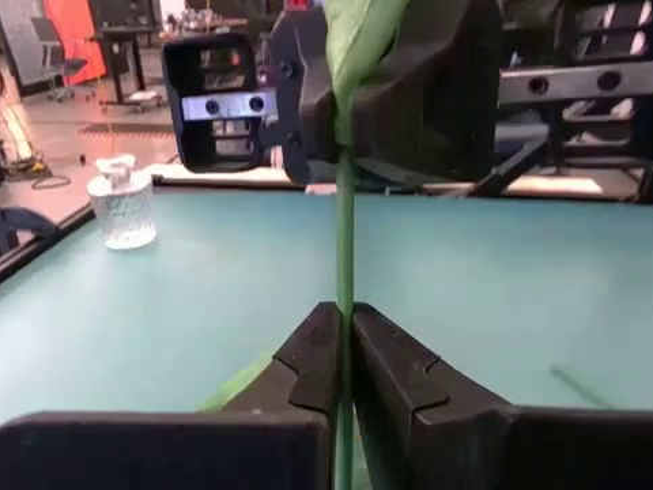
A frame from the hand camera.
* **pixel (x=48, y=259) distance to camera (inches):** 19.0
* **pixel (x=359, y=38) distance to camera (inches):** 3.8
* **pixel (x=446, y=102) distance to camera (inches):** 5.5
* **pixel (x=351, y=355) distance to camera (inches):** 3.7
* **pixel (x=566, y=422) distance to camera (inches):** 1.4
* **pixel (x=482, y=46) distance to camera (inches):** 5.3
